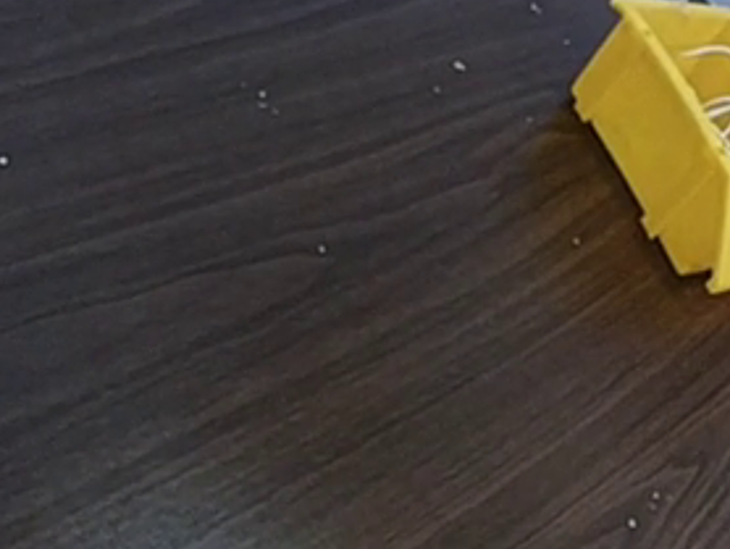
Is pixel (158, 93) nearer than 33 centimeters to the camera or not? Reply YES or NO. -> NO
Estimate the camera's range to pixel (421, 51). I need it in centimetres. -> 52.4
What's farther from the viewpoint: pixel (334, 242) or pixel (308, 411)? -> pixel (334, 242)
